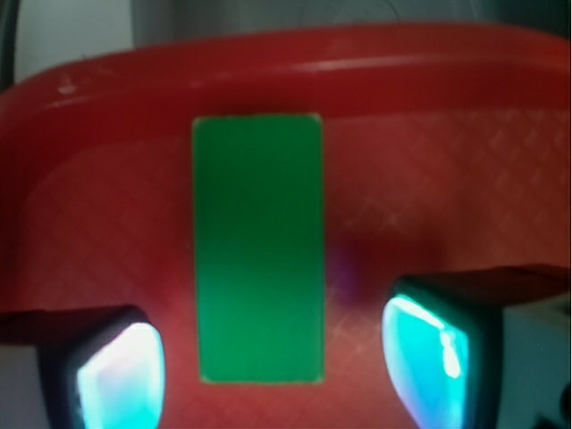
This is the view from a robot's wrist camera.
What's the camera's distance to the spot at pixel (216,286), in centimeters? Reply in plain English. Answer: The distance between the lens and the spot at pixel (216,286) is 7.0 cm.
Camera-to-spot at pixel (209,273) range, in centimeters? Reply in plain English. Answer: From where the picture was taken, the spot at pixel (209,273) is about 7.0 cm away.
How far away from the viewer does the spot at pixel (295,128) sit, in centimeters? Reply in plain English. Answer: Seen from the camera, the spot at pixel (295,128) lies at a depth of 6.9 cm.
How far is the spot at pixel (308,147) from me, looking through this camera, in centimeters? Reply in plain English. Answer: The estimated depth of the spot at pixel (308,147) from the camera is 6.9 cm.
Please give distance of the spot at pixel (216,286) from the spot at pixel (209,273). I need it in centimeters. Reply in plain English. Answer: The Euclidean distance from the spot at pixel (216,286) to the spot at pixel (209,273) measures 0.4 cm.
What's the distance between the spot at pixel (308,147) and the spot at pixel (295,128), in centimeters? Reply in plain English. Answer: The direct distance between the spot at pixel (308,147) and the spot at pixel (295,128) works out to 0.5 cm.
